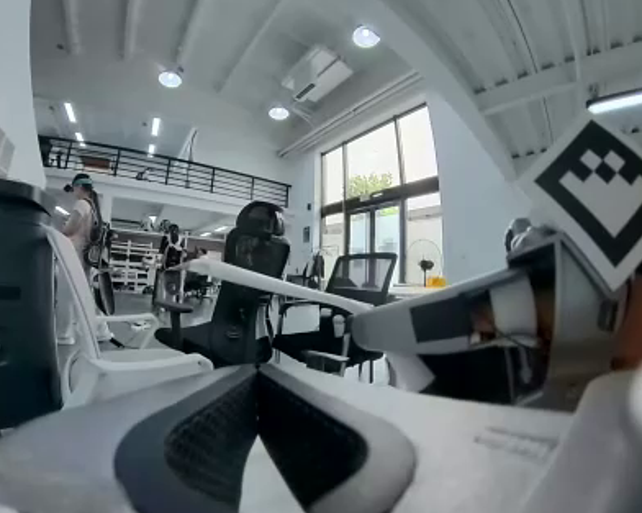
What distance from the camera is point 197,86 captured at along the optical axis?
173.32 inches

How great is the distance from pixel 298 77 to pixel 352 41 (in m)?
1.264

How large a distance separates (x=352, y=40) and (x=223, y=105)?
129.82 inches

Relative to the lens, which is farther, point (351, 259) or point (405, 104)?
point (405, 104)

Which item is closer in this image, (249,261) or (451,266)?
(249,261)

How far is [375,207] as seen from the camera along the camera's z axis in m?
5.170

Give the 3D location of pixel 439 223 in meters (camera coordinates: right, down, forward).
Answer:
(2.082, -0.537, 4.328)

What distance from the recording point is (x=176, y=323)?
0.962m

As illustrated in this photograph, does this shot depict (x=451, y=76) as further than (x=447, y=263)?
No

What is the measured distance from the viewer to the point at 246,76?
14.423ft

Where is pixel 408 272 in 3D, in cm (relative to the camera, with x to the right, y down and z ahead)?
(158.8, 30.0, 459.5)

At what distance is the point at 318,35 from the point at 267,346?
16.627 ft

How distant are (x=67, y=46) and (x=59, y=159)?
2.513 metres

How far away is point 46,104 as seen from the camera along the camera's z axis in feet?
8.266

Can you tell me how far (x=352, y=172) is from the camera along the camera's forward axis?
218.65 inches

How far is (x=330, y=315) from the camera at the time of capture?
1527mm

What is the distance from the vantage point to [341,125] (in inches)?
204.56

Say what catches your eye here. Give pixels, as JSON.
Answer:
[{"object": "blade", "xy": [275, 286]}]
